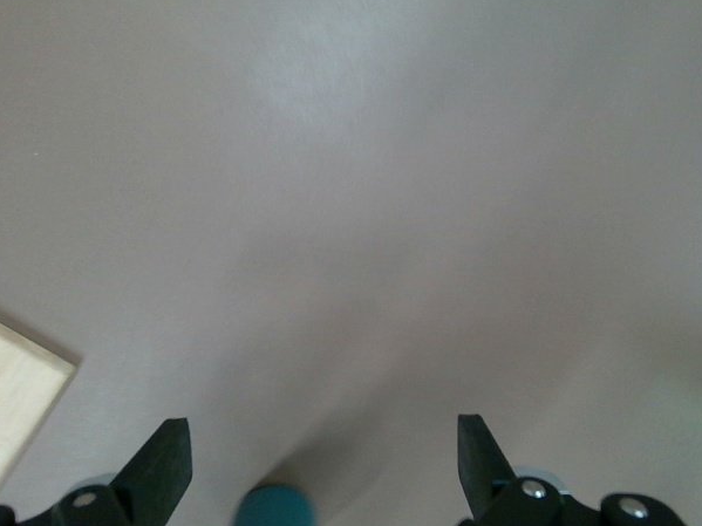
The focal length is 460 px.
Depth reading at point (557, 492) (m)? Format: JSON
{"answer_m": 0.104}
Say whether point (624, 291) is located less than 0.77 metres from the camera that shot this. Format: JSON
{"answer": true}
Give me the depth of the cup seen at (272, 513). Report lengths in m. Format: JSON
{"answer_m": 0.378}
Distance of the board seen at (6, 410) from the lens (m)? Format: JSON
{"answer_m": 0.371}
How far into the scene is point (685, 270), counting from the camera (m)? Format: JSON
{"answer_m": 0.412}
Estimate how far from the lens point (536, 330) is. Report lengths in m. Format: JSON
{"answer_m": 0.408}
